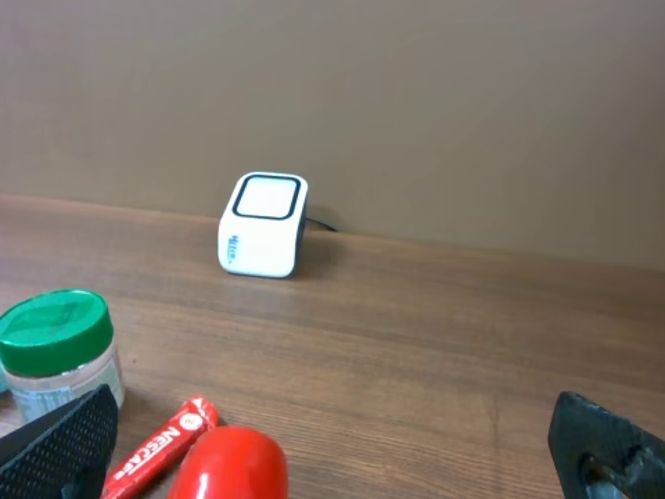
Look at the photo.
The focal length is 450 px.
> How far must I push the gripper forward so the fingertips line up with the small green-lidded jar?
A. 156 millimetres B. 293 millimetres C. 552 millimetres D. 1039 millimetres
A. 156 millimetres
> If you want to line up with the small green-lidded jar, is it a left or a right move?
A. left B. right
A. left
